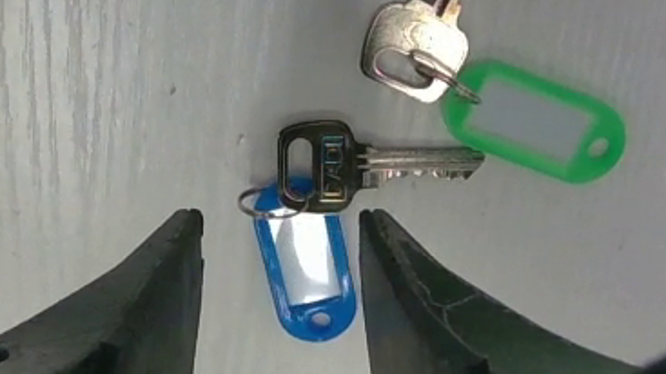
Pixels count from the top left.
**Question:** Distance from the end of the fingers to the blue tag, please. A rough figure will do.
**Answer:** 4 centimetres

**Question:** Say whether the green-tagged key is left of the gripper. Answer yes or no.
**Answer:** no

**Question:** Tell me how much farther the gripper must advance to line up with the green-tagged key. A rough figure will do.
**Answer:** 3 centimetres

